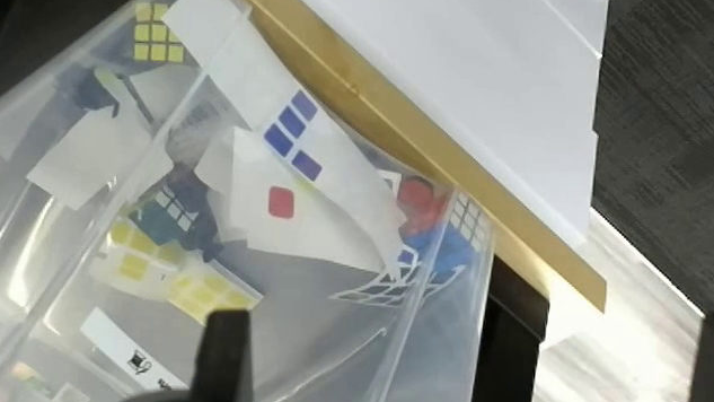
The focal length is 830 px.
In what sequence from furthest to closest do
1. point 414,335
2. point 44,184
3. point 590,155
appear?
1. point 590,155
2. point 414,335
3. point 44,184

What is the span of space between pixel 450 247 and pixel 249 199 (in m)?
0.112

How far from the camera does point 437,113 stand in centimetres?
55.2

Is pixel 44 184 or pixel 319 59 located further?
pixel 319 59

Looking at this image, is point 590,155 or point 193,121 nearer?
point 193,121

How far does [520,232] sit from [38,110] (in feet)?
1.054

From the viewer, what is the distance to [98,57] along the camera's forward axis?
370 millimetres

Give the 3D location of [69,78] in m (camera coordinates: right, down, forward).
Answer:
(-0.122, -0.052, 0.351)

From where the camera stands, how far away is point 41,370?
0.831 ft

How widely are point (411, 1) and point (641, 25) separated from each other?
2.917ft

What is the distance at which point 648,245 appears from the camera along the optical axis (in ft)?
5.359

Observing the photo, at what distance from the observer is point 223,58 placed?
0.421 m

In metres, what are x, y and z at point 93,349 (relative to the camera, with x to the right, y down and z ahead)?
(-0.091, 0.051, 0.279)

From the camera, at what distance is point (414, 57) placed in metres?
0.568

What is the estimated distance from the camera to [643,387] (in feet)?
6.081

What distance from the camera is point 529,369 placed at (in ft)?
1.656

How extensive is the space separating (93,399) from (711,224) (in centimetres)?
149.6

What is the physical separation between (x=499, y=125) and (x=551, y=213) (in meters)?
0.073

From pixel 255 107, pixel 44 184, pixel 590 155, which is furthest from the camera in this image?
pixel 590 155

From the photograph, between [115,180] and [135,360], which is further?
[115,180]

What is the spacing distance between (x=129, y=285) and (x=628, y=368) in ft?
5.575

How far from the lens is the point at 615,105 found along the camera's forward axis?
147.3 centimetres

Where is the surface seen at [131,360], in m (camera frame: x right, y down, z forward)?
(-0.081, 0.057, 0.290)
